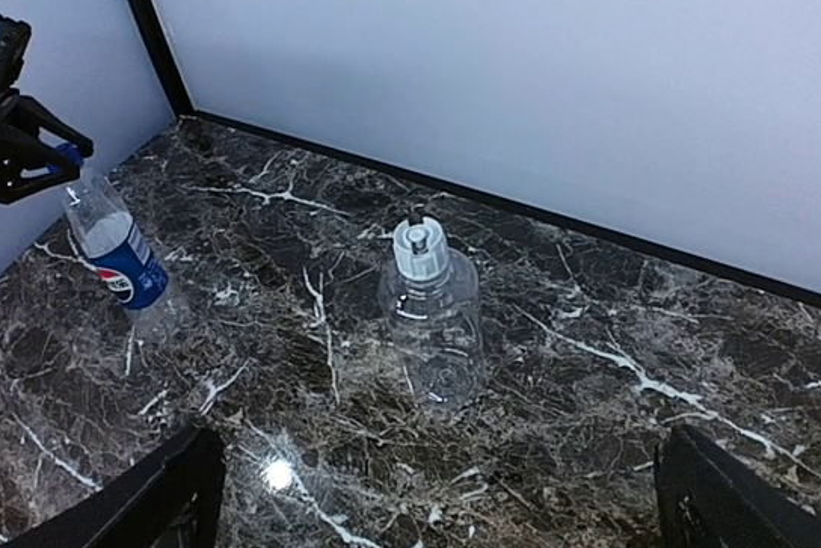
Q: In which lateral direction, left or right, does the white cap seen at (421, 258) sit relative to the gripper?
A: left
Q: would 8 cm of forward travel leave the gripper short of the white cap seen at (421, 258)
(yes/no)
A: yes
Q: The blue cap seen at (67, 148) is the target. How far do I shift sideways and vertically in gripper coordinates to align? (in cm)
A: 31.5 cm to the left / 2.8 cm down
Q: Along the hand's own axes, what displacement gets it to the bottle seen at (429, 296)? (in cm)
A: 0.8 cm to the left / 10.6 cm down / 20.1 cm forward
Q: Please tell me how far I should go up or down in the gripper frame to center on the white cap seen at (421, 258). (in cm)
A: 7.6 cm down
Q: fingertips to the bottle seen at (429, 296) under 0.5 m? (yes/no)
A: yes
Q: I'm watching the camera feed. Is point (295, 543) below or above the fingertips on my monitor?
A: below
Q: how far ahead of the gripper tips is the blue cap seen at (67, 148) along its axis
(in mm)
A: 277 mm
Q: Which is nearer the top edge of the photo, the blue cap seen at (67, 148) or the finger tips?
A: the blue cap seen at (67, 148)
